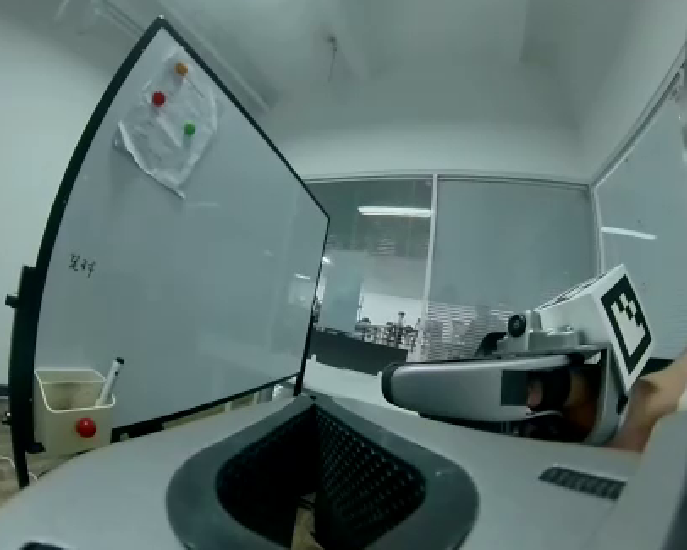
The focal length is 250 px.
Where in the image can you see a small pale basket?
[68,401]

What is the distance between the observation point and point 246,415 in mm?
83

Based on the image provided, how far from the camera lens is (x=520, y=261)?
5.535ft

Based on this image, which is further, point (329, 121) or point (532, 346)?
point (329, 121)

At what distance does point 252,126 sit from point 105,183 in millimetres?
507

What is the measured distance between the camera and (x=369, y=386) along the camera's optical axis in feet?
6.016

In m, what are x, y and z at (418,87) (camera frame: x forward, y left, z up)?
(2.131, -0.775, 1.807)

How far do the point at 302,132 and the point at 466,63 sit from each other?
182.2 cm

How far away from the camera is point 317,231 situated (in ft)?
4.277

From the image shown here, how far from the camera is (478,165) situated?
1875mm

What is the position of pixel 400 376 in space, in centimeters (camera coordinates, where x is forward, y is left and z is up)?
(13.4, -3.1, -5.5)

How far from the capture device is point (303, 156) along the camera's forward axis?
2.403 meters

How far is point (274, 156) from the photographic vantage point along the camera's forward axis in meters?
0.852

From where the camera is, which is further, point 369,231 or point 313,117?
point 313,117

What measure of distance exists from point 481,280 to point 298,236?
4.481 feet

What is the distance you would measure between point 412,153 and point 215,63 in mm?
2312

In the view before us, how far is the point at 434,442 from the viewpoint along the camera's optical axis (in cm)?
6.7

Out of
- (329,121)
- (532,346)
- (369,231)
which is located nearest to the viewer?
(532,346)

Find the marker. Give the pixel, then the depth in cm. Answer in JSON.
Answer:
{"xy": [110, 378], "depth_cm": 31.7}
